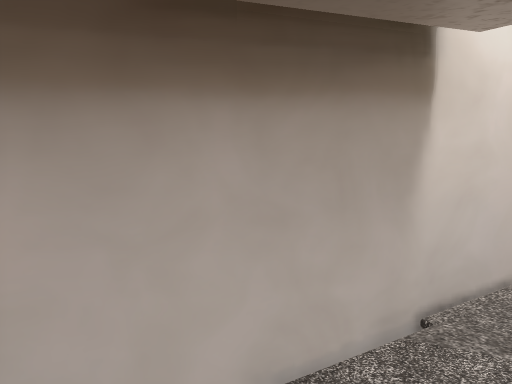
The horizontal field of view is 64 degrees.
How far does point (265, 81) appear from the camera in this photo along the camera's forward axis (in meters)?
1.10

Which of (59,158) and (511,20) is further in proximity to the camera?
(511,20)

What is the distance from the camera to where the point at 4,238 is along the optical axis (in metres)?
0.84

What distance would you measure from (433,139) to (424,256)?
0.42 metres

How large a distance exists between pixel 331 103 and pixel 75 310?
872 mm

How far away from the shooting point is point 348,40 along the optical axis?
1220mm

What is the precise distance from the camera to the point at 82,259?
3.032ft

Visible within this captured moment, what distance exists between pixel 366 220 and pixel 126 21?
35.75 inches

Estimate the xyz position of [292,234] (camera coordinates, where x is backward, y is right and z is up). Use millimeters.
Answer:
(-1201, 107, -124)

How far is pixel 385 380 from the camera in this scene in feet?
3.74

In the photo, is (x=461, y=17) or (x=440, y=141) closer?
(x=461, y=17)

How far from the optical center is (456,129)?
1.51 m

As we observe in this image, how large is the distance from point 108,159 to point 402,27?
100.3 centimetres

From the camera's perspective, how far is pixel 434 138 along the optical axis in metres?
1.46

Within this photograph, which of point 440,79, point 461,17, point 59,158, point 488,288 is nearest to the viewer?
point 59,158

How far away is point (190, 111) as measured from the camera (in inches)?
39.66

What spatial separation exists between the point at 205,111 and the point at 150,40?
0.20 meters

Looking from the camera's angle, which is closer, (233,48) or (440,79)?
(233,48)

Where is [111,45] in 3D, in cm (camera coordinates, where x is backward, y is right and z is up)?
(-90.2, -31.7, 32.1)

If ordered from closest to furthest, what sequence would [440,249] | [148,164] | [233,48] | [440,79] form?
[148,164]
[233,48]
[440,79]
[440,249]

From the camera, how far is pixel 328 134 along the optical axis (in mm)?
1224

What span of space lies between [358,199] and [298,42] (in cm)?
51.6

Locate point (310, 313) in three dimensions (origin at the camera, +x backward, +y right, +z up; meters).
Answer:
(-1.270, 0.168, -0.375)
